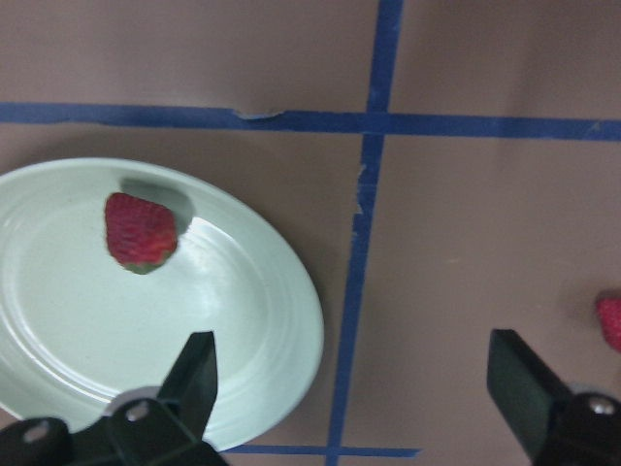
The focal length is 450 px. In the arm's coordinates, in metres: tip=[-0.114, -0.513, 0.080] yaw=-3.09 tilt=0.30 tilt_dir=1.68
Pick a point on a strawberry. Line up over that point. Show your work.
Strawberry: at (141, 233)
Where the gripper would land: (340, 231)
Gap right in the picture ≈ -0.087 m
Gap up in the picture ≈ 0.018 m
Picture right, in the arm's axes = (cos(yaw), sin(yaw)) = (cos(-3.09), sin(-3.09)) = (-0.999, -0.052)
Picture up, in the arm's axes = (-sin(yaw), cos(yaw)) = (0.052, -0.999)
Move = gap right × picture right + gap up × picture up = -0.087 × (-0.999, -0.052) + 0.018 × (0.052, -0.999) = (0.088, -0.013) m
Goal = tip + move = (-0.114, -0.513) + (0.088, -0.013) = (-0.026, -0.526) m
Length of the move = √(0.088² + (-0.013)²) = 0.089 m
Lined up to begin with (within 0.02 m)? 0.089 ≥ 0.02, so no
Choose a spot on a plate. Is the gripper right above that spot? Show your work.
Plate: at (93, 330)
Where the gripper would land: (340, 231)
Gap right in the picture ≈ -0.138 m
Gap up in the picture ≈ -0.058 m
Picture right, in the arm's axes = (cos(yaw), sin(yaw)) = (cos(-3.09), sin(-3.09)) = (-0.999, -0.052)
Picture up, in the arm's axes = (-sin(yaw), cos(yaw)) = (0.052, -0.999)
Move = gap right × picture right + gap up × picture up = -0.138 × (-0.999, -0.052) + (-0.058) × (0.052, -0.999) = (0.135, 0.065) m
Goal = tip + move = (-0.114, -0.513) + (0.135, 0.065) = (0.021, -0.448) m
Length of the move = √(0.135² + 0.065²) = 0.150 m
Lined up (within 0.02 m)? 0.150 ≥ 0.02, so no
